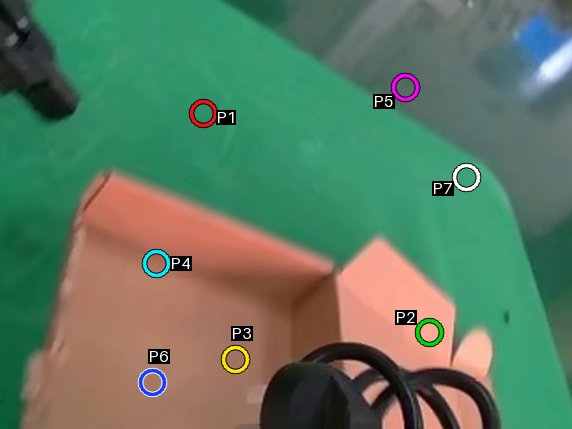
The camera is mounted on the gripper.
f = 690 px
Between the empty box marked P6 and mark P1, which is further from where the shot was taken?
Mark P1.

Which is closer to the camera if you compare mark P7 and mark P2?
Mark P2.

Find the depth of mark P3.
18.0 inches.

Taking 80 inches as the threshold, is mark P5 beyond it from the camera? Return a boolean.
True

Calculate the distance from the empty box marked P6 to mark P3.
2.6 inches.

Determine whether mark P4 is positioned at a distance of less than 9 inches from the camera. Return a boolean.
False

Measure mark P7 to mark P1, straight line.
14.5 inches.

